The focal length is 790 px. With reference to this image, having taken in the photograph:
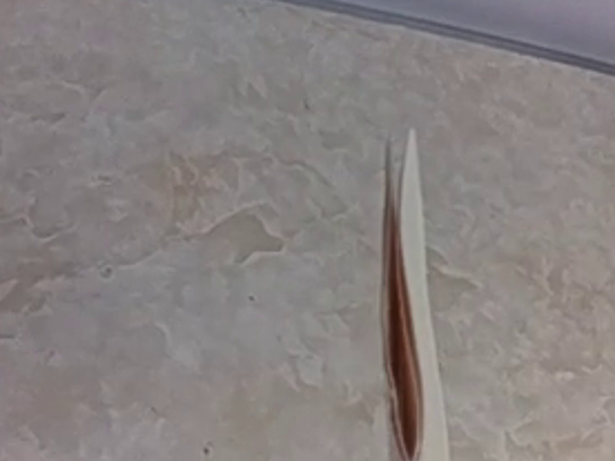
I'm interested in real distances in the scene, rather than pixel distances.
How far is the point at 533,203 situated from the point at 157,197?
0.865ft

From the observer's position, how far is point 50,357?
333mm

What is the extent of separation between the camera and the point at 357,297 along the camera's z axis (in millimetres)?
421

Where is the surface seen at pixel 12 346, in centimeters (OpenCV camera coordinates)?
(-13.0, 5.2, 32.9)

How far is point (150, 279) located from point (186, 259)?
2.3 centimetres

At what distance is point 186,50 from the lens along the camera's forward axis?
467mm

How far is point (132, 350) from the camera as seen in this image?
352 millimetres

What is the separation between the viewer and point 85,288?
0.359m

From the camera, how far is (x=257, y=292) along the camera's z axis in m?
0.396

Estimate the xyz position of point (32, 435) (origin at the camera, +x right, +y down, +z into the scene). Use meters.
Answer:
(-0.116, 0.087, 0.311)

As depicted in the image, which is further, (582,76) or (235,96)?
(582,76)

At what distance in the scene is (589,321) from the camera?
0.485 metres

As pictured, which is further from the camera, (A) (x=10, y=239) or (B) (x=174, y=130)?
(B) (x=174, y=130)

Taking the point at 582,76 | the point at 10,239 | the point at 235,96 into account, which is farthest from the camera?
the point at 582,76

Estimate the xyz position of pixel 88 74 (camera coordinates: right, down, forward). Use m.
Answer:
(-0.124, -0.085, 0.425)

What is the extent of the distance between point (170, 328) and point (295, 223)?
0.330 ft

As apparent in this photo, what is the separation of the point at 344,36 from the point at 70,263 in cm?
27.1

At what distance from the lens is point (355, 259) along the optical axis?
435mm

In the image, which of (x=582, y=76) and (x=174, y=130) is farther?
(x=582, y=76)

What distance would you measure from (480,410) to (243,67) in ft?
0.812

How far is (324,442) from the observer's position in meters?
0.366

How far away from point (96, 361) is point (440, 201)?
241 mm

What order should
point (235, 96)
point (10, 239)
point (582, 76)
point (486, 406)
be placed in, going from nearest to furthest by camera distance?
point (10, 239), point (486, 406), point (235, 96), point (582, 76)
